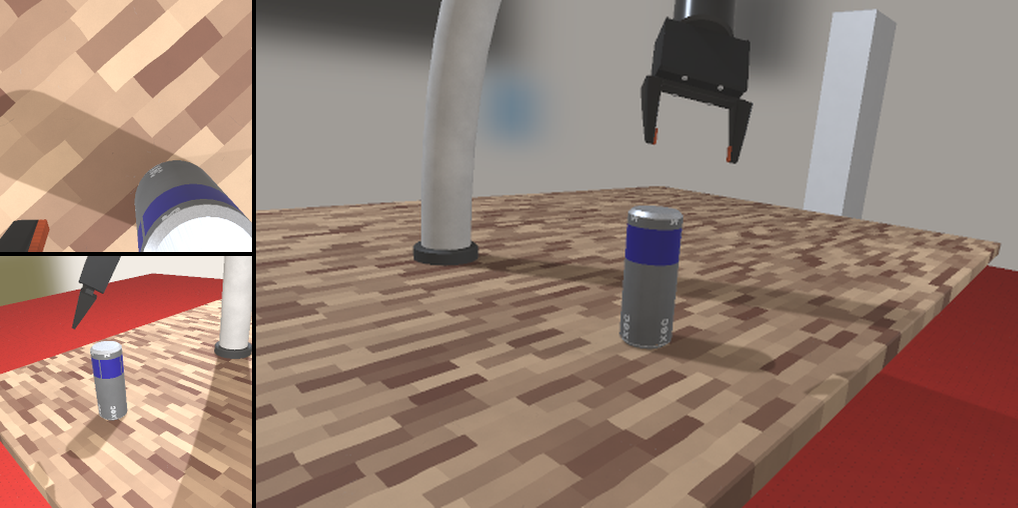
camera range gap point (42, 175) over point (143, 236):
113 mm
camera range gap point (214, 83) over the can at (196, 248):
128 mm
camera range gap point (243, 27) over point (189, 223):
126 mm
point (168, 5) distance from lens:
328 mm
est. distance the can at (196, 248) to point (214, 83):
152 mm
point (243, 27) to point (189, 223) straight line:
170 mm
